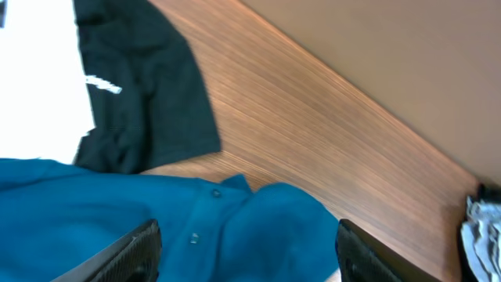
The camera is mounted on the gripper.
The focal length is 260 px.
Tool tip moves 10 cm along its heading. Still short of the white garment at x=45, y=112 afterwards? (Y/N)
Y
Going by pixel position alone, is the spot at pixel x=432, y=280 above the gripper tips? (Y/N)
N
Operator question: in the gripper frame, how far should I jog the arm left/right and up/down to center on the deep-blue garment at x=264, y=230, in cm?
Right: 1.8 cm; down: 16.8 cm
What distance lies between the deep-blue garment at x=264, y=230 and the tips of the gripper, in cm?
About 23.6 cm
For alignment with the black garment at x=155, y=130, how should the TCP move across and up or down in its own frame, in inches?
Left: 5.1 in; down: 2.6 in
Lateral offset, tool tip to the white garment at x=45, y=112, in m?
Left: 0.235 m
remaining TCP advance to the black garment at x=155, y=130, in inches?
About 9.5 in
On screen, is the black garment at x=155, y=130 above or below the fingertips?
Above
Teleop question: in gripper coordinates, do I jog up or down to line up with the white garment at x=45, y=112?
Down
